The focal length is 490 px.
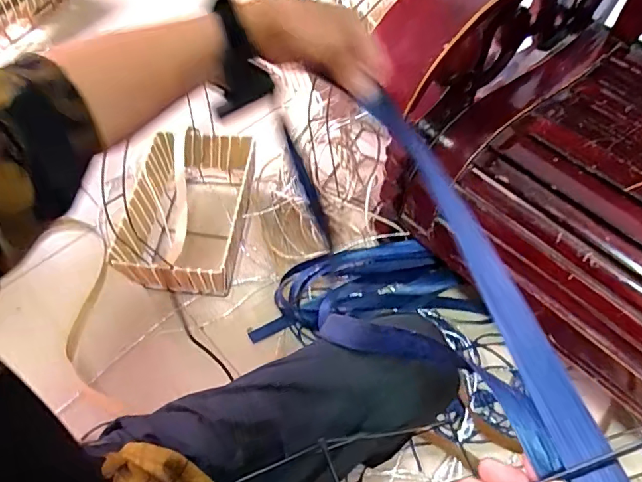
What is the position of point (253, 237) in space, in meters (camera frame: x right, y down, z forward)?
(-0.151, -0.008, 1.072)

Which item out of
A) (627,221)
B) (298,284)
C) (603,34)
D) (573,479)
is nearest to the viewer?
(573,479)

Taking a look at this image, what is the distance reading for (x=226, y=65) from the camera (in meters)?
0.440

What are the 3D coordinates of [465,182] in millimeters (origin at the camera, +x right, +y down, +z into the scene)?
(230, -93, 808)

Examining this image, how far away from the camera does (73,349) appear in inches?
39.60

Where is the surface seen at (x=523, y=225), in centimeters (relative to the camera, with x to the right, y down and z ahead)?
(30.3, -2.3, 76.5)

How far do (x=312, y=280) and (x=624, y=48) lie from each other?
76.3cm

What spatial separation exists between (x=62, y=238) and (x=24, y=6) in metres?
0.784

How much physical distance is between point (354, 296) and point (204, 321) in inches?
11.99

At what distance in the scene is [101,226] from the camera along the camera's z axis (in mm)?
1075

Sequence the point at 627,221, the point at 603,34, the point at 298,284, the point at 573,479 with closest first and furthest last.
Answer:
the point at 573,479 → the point at 627,221 → the point at 298,284 → the point at 603,34

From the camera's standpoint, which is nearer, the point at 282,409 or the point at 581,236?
the point at 282,409

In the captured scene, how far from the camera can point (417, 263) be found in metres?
0.958

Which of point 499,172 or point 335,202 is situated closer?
point 499,172

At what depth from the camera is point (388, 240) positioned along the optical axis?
3.186 ft

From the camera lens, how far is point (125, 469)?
38.3cm

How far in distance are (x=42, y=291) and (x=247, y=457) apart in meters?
0.812

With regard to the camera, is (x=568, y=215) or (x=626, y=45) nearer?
(x=568, y=215)

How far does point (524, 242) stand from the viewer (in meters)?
0.769

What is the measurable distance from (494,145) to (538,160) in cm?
6.8

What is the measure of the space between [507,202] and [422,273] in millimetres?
243

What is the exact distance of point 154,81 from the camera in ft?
1.284

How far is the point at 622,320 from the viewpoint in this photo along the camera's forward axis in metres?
0.715
